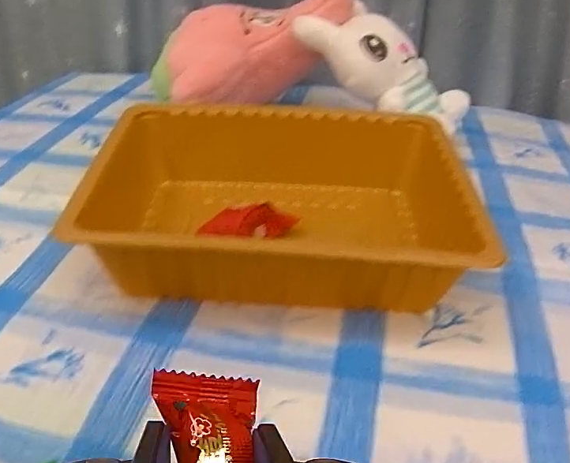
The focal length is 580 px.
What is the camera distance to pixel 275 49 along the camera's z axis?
60.7cm

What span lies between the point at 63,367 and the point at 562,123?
73.6cm

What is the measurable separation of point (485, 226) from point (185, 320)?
0.200 metres

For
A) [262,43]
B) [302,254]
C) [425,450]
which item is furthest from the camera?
[262,43]

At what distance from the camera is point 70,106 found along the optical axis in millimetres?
719

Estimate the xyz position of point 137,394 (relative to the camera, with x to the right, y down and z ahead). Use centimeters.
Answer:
(-8.0, 8.9, 30.8)

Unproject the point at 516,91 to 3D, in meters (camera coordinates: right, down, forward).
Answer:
(0.342, -0.210, 0.807)

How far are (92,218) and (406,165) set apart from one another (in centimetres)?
27.1

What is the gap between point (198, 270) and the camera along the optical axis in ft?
1.179

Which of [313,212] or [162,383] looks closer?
[162,383]

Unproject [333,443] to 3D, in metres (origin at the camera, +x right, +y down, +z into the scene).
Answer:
(0.026, 0.107, 0.288)

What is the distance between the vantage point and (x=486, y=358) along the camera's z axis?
0.351 metres

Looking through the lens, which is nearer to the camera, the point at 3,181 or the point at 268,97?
the point at 3,181

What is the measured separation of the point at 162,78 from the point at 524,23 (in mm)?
510

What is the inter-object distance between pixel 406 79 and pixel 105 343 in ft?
1.319

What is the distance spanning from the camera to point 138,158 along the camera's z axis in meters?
0.476

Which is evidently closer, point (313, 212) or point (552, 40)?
point (313, 212)

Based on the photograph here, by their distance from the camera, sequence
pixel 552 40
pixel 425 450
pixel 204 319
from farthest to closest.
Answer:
1. pixel 552 40
2. pixel 204 319
3. pixel 425 450

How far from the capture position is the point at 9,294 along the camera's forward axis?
376mm

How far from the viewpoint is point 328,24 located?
1.871ft

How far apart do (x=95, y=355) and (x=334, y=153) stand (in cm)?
27.3

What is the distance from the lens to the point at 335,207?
1.620ft

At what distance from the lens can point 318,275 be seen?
35.9 cm
